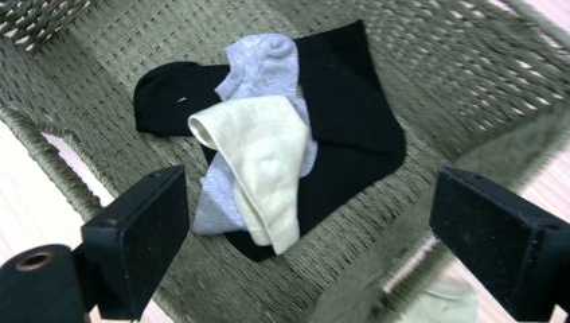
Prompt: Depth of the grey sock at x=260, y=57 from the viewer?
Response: approx. 26.2 cm

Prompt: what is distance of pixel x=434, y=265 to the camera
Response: approx. 14.7 cm

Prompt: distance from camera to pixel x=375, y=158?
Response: approx. 26.0 cm

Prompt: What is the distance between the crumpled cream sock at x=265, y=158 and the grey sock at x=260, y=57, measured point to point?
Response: approx. 9.4 cm

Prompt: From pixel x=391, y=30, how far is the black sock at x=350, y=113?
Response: approx. 7.9 cm

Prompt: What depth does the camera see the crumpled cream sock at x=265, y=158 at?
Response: approx. 23.7 cm

